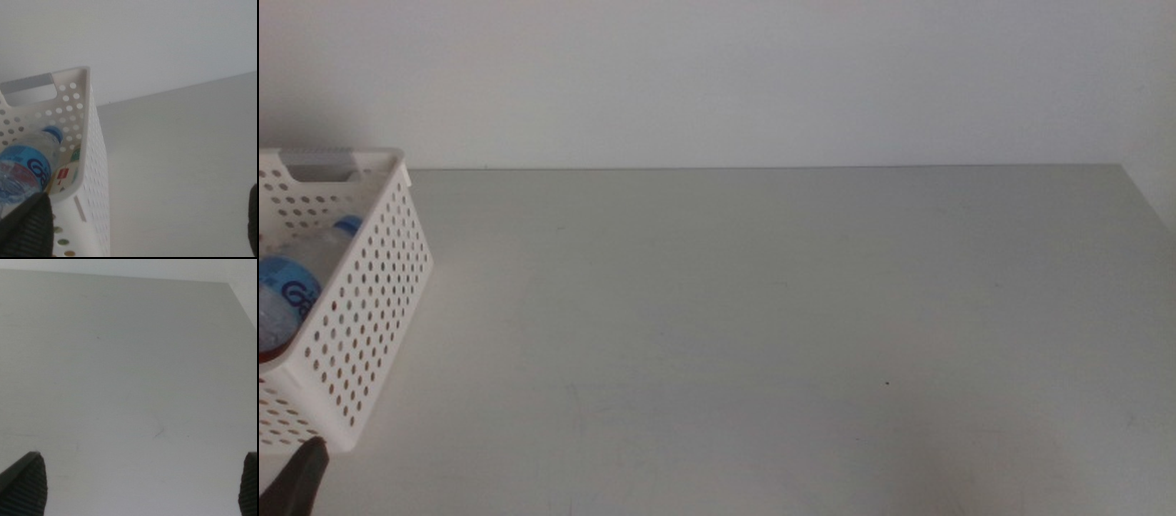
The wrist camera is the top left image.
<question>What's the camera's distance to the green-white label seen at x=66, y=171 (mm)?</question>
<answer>448 millimeters</answer>
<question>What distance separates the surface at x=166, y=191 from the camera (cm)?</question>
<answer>42 centimeters</answer>
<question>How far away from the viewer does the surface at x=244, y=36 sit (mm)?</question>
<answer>614 millimeters</answer>
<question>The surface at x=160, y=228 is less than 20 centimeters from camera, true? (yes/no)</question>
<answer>No</answer>
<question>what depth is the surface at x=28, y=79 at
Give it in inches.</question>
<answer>18 inches</answer>
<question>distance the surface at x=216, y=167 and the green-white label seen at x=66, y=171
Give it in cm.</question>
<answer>20 centimeters</answer>
